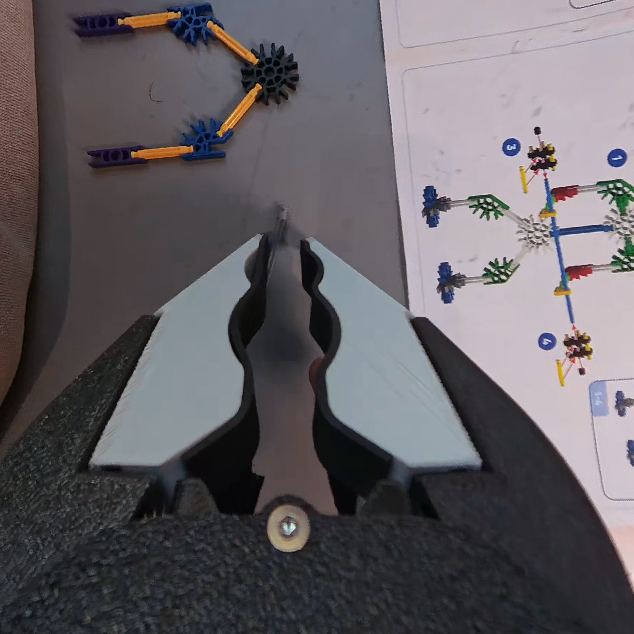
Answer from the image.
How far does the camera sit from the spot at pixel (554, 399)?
16.3 cm from the camera.

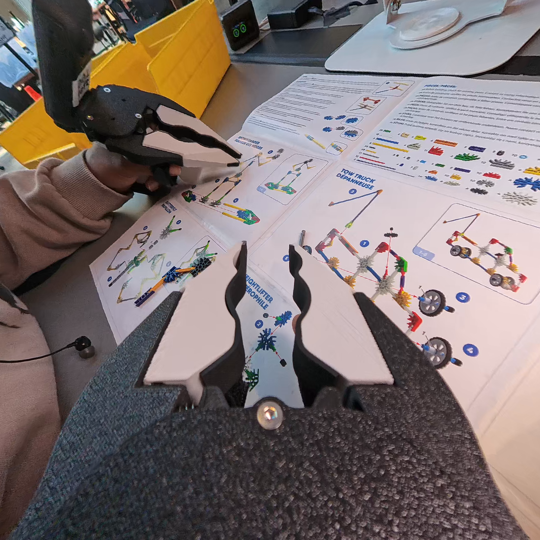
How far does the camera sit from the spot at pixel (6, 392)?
19.3 cm from the camera.

